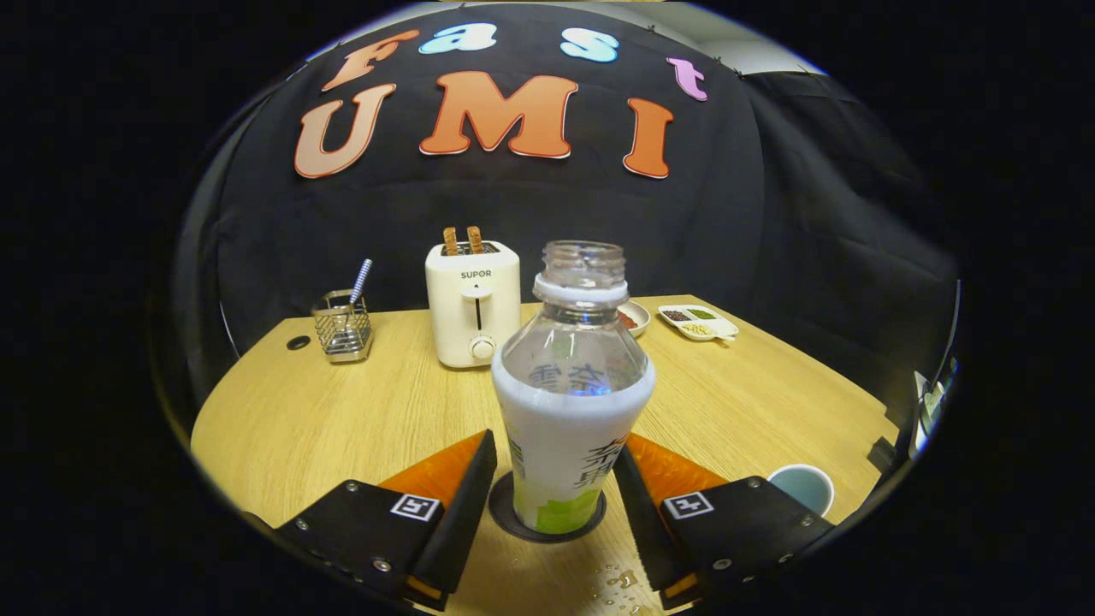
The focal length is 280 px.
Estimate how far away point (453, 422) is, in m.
0.25
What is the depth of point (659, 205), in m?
0.69
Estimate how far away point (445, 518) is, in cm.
6.5
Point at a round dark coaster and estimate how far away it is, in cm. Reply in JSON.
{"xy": [500, 503], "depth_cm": 16.7}
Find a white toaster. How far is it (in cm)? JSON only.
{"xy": [473, 281], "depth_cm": 30.5}
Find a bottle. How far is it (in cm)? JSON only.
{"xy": [571, 369], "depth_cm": 8.6}
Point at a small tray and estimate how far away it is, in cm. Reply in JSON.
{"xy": [682, 315], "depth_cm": 58.9}
